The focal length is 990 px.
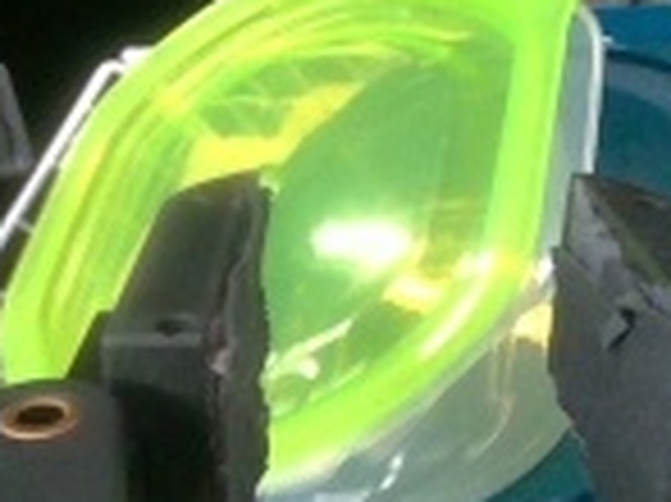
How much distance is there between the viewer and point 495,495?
0.569 feet

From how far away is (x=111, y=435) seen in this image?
0.071 meters

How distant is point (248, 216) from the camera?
0.344 feet

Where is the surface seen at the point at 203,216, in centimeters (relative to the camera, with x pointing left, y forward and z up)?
(1.4, 10.1, 0.4)

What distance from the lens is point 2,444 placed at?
7.0 cm

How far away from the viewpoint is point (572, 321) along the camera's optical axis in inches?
4.20

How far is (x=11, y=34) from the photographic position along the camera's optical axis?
125.6 cm

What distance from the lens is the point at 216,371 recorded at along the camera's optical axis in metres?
0.080

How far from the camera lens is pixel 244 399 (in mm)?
88

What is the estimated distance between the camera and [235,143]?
18.4 centimetres
